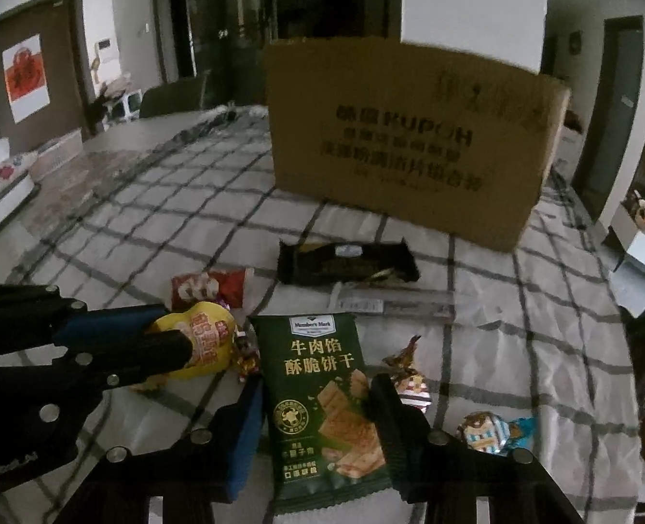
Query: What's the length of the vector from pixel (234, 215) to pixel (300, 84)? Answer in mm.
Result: ~130 millimetres
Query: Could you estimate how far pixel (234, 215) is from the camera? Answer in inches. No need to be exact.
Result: ~10 inches
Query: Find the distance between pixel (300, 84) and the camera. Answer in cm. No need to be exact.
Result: ~21 centimetres
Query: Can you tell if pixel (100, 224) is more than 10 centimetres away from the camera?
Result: yes
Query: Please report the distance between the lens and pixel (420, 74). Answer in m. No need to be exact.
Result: ~0.16 metres
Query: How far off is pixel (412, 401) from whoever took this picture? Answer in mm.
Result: ~121 millimetres
